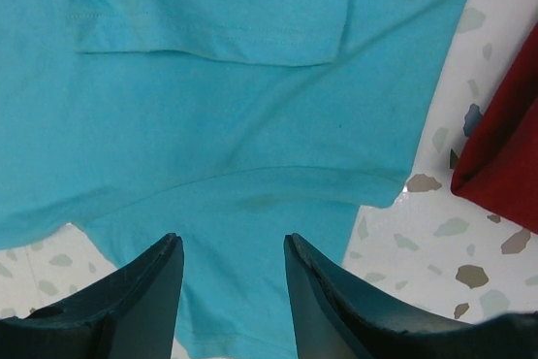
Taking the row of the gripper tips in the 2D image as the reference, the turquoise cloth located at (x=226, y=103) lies above it.
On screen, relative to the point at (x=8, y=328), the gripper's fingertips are higher.
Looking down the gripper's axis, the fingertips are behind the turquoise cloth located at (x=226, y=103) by 105mm.
